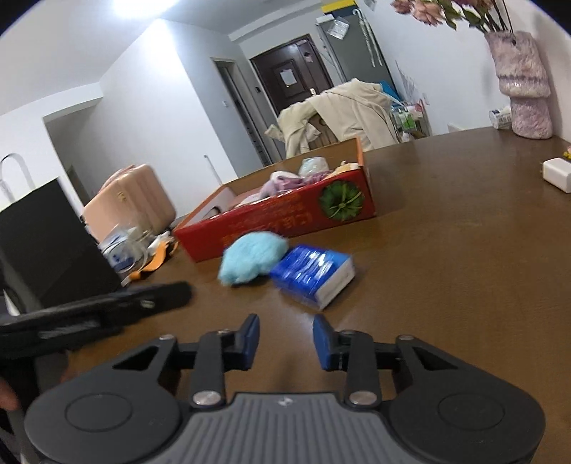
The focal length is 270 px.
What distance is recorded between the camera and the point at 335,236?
34.1 cm

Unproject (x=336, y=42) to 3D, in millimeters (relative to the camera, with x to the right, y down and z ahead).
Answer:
(535, -2356, 2154)

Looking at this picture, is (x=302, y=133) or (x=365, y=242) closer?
(x=365, y=242)

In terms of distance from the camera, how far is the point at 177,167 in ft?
9.854

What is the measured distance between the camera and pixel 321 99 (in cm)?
103.0

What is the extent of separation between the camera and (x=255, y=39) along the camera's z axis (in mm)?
3510

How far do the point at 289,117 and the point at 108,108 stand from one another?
3.239 metres

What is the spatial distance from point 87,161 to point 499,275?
4.838m

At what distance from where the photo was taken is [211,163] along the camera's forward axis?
2900 millimetres

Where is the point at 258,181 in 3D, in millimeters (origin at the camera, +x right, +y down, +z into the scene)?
(-65, -176, 588)

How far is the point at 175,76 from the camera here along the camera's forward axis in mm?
2295

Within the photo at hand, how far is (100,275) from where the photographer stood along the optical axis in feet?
1.754

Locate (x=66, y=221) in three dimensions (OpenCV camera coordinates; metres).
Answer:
(-0.522, -0.087, 0.464)

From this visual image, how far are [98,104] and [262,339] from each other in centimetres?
423.4

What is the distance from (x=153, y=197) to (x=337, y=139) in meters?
0.816

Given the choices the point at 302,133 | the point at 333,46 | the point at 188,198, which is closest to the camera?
the point at 302,133

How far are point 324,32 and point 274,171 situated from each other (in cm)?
279.7

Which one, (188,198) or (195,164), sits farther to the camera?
(188,198)

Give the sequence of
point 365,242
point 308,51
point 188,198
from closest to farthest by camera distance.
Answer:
point 365,242 → point 188,198 → point 308,51

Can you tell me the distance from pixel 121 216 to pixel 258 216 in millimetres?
567

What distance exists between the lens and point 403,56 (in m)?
1.438

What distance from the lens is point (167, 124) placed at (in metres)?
2.667
